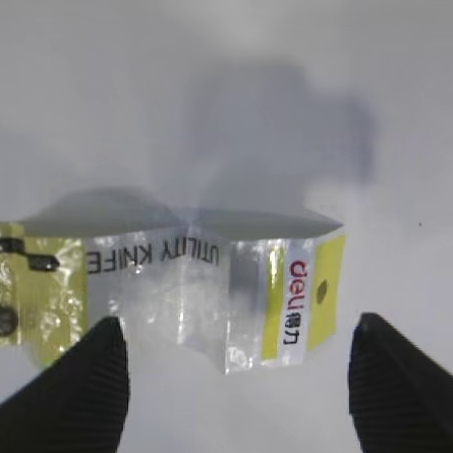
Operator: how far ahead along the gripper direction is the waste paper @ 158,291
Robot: 0.029 m
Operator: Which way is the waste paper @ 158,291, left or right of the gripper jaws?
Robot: Left
